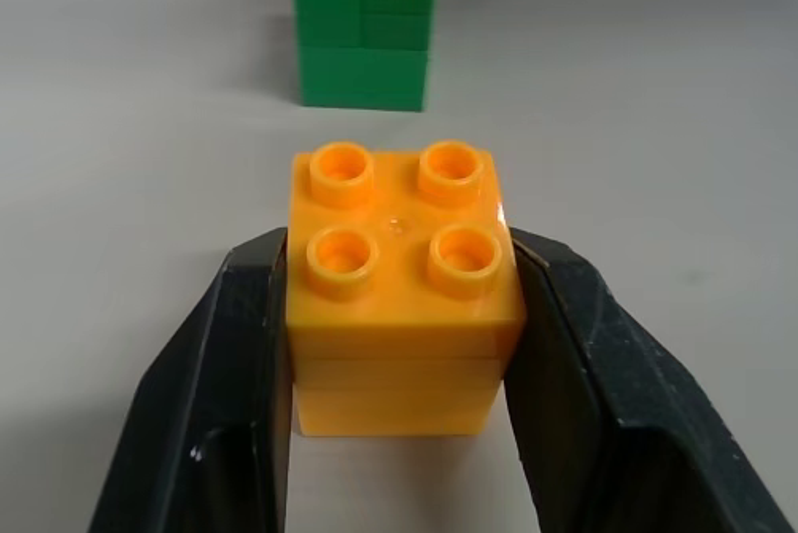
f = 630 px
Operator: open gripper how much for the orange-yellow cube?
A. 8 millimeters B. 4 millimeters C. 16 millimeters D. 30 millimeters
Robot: D.
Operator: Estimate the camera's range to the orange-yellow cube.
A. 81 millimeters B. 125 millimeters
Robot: A.
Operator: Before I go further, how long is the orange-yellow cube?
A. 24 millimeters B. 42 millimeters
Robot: B.
